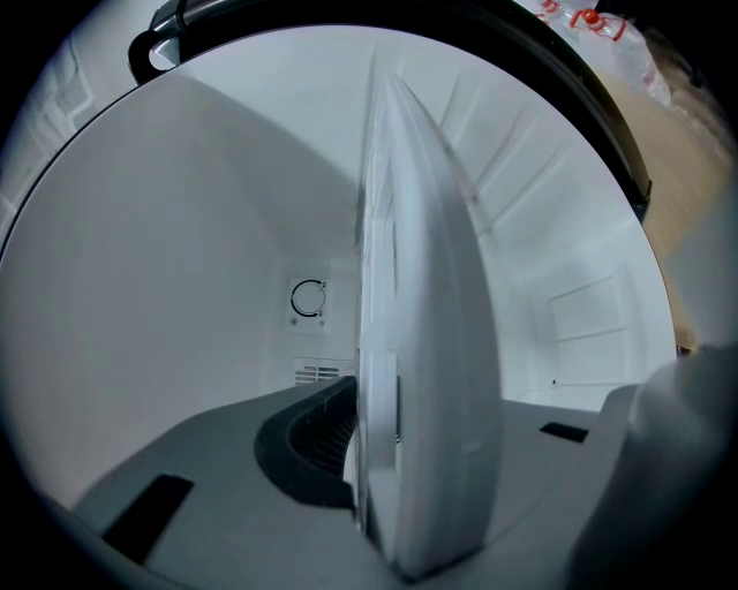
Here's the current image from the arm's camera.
The distance from the camera to point column 278, row 331 is 191 mm.
The distance from the camera to point column 301, row 272 is 201 mm.
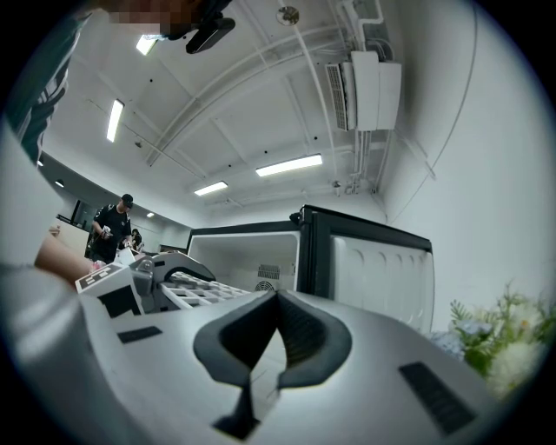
The distance from the camera to point column 248, row 243 is 321 mm.
The distance from the camera to point column 201, row 204 is 4648 mm.
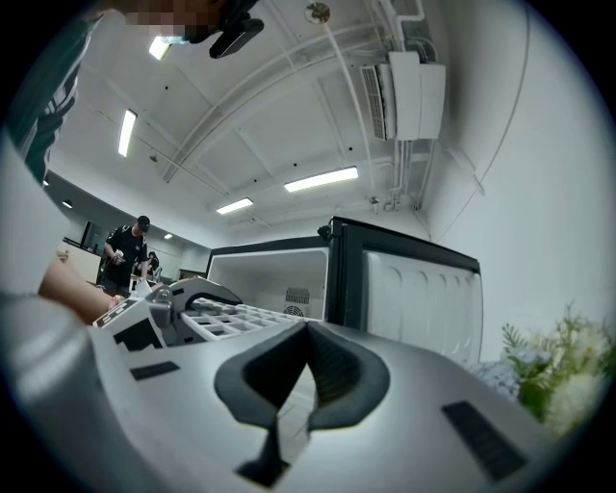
The distance from the camera to point column 426, row 224 is 2575 mm.
The distance from the camera to point column 249, row 158 is 2523 mm.
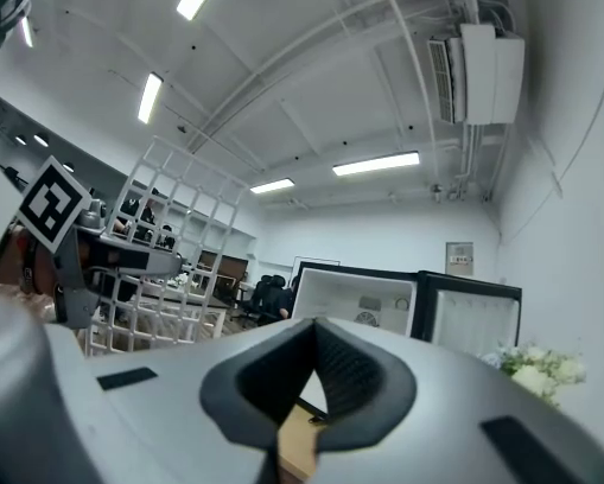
The distance from the camera to point column 418, row 104 is 1633 mm.
The distance from the camera to point column 311, row 68 is 1538 mm.
